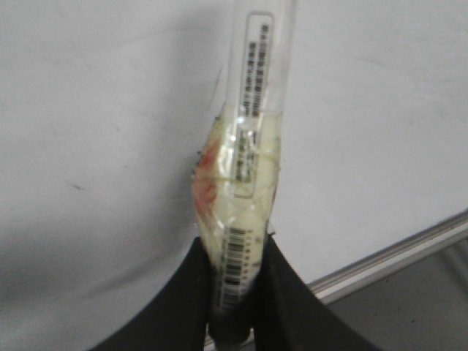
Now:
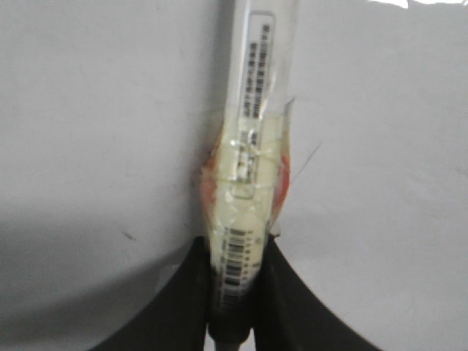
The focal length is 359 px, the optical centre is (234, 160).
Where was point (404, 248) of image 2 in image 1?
[325, 142]
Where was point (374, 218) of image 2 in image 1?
[286, 121]
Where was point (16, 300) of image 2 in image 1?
out of view
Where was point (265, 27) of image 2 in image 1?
moved
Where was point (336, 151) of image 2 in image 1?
[227, 68]
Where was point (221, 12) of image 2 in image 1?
out of view
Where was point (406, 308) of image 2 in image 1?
[348, 195]
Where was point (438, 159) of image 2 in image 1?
[328, 53]
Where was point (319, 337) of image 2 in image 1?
on the gripper
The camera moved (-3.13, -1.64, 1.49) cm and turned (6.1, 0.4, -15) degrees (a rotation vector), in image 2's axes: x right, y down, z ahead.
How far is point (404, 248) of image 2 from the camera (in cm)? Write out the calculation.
Match in image 1: (325, 142)
Lens distortion: small
Corrected for the turn = (325, 142) rotated by (-6.1, -0.4, 15) degrees = (319, 204)
Disparity in x = 319 - 404 = -85 px
Pixels from centre = 319 - 234 = 85 px
Depth = (focal length * move right - pixels from centre * move ahead) / disparity = (359 * (-3.13) - 85 * 1.49) / (-85) = (-1123.67 - 126.65) / (-85) = -1250.32 / (-85) = 14.7 cm
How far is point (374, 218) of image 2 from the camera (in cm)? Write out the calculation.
Match in image 1: (286, 121)
Lens distortion: small
Corrected for the turn = (286, 121) rotated by (-6.1, -0.4, 15) degrees = (287, 173)
Disparity in x = 287 - 374 = -87 px
Pixels from centre = 287 - 234 = 53 px
Depth = (focal length * move right - pixels from centre * move ahead) / disparity = (359 * (-3.13) - 53 * 1.49) / (-87) = (-1123.67 - 78.97) / (-87) = -1202.64 / (-87) = 13.8 cm
